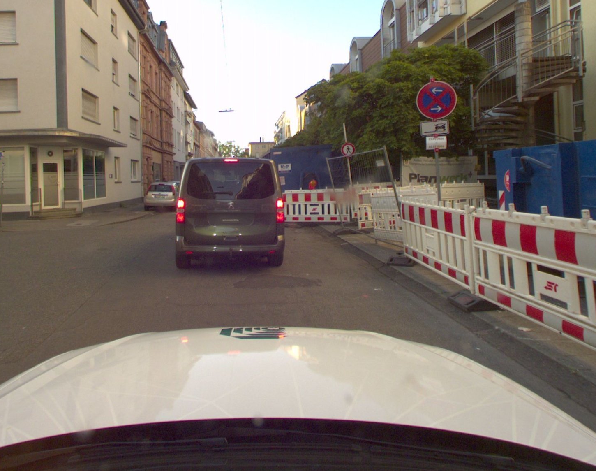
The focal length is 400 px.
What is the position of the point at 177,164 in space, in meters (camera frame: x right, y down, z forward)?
(-12.83, -7.24, 39.97)

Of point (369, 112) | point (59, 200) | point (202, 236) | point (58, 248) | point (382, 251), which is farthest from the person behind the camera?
point (59, 200)

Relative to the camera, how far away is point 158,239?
9778mm

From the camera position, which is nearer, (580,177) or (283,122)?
(580,177)

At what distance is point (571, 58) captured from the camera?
10708 millimetres

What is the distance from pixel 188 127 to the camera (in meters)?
53.6

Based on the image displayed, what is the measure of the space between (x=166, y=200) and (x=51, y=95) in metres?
6.90

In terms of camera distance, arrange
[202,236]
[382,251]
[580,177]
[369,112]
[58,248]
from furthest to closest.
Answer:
[369,112]
[58,248]
[382,251]
[202,236]
[580,177]

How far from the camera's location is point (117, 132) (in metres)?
21.1

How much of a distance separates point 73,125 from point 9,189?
3.52 metres

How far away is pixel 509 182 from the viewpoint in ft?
19.4

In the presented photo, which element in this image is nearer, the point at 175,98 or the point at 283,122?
the point at 175,98

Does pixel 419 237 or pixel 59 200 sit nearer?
pixel 419 237

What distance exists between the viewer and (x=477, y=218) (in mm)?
4674

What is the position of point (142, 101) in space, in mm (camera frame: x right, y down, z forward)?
(-11238, -9388, 26378)

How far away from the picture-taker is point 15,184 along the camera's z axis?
1451 cm

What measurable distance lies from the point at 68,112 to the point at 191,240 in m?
12.4

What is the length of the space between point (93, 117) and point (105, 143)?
56.5 inches

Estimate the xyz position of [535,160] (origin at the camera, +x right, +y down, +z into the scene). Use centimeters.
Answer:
(289, -95, 526)

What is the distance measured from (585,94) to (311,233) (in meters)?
8.66

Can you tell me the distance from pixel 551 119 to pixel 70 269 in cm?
1535

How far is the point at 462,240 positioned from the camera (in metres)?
5.02

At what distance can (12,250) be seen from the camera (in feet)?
28.1
